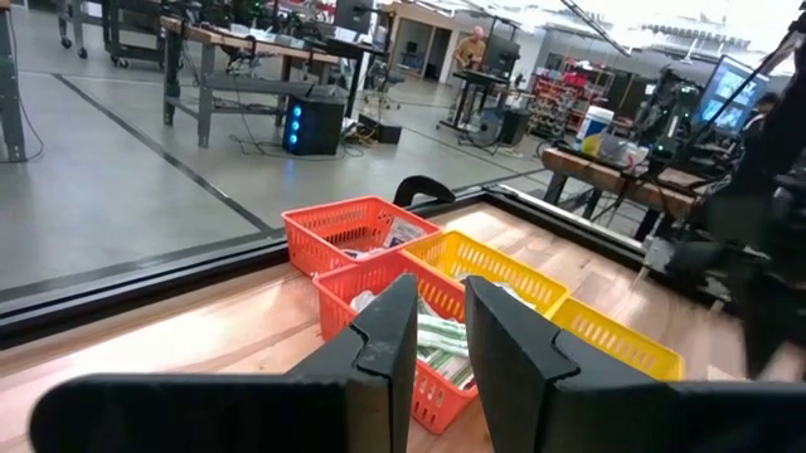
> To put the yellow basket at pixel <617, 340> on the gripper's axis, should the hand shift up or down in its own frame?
Down.
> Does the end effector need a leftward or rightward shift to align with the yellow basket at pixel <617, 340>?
Right.
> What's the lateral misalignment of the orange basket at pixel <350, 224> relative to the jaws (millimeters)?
81mm left.
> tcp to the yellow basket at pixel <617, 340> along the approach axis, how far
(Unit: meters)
0.229m.
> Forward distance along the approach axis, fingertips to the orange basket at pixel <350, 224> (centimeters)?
38.7cm.
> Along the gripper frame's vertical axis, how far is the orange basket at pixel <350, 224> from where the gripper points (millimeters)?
115mm down.
